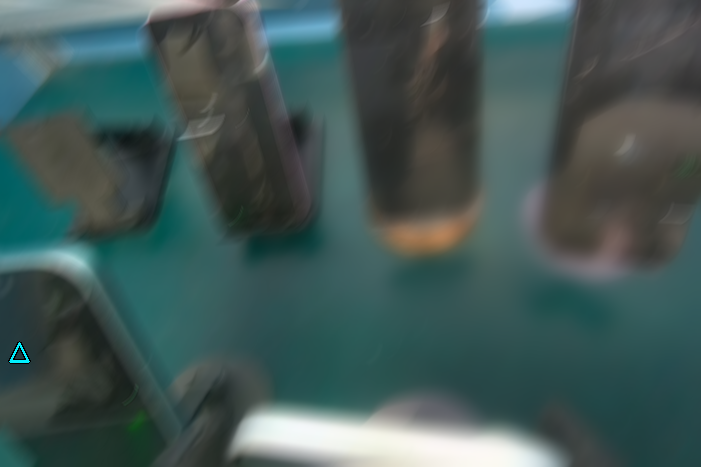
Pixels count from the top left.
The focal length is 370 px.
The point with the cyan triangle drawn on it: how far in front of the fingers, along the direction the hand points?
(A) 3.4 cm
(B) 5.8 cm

(A) 3.4 cm

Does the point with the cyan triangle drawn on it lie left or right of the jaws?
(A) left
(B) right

(A) left

